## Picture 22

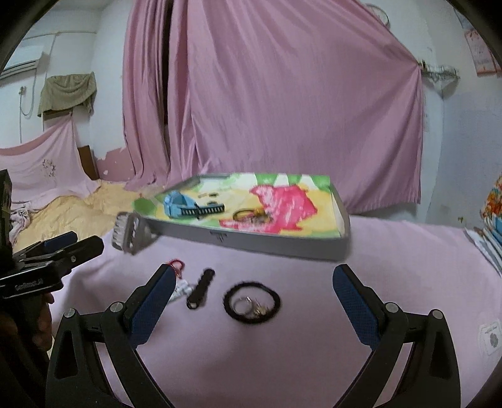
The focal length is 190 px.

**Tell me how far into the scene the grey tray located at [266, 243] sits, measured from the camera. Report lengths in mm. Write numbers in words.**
two hundred thirty-five millimetres

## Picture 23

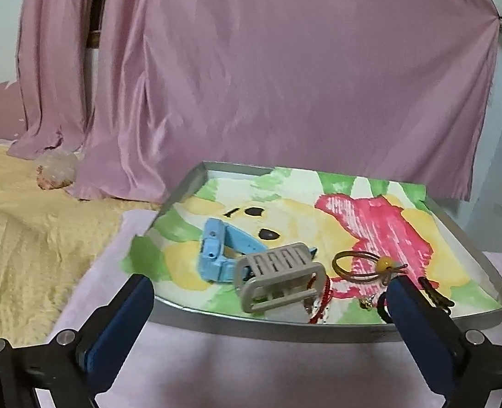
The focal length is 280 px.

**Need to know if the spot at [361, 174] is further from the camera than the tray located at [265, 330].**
yes

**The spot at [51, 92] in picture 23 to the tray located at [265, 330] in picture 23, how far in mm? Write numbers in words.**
one thousand five hundred forty-four millimetres

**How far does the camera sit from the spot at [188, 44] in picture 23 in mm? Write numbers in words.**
eight hundred fourteen millimetres

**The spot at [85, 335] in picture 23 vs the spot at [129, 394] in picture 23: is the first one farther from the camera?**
no

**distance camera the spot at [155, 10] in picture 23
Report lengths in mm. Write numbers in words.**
seven hundred fifty-one millimetres

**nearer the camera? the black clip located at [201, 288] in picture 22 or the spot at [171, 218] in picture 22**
the black clip located at [201, 288] in picture 22

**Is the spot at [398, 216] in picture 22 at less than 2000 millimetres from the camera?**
yes

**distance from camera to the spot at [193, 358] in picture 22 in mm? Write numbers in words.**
one hundred twenty-two millimetres

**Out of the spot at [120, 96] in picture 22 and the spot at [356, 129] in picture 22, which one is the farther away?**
the spot at [120, 96] in picture 22

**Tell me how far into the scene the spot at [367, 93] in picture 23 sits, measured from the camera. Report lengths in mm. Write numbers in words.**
eight hundred ninety-two millimetres

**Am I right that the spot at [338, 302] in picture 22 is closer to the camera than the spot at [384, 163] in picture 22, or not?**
yes

